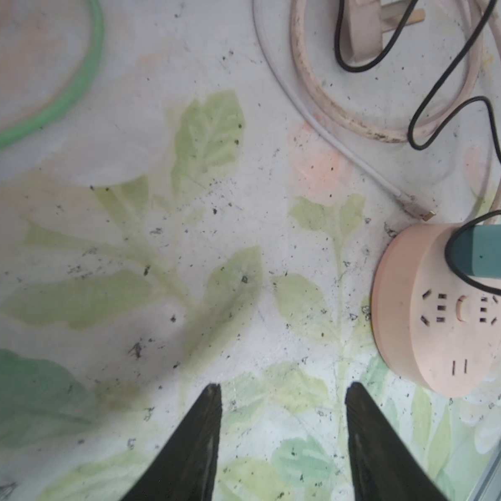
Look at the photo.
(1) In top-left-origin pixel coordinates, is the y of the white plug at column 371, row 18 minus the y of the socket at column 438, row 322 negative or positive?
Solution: negative
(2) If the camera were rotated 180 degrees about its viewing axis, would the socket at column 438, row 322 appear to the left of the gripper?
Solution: yes
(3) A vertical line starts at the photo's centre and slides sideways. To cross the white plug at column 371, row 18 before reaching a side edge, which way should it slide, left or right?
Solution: right
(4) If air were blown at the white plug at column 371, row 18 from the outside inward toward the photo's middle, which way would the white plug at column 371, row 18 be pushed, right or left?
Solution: left
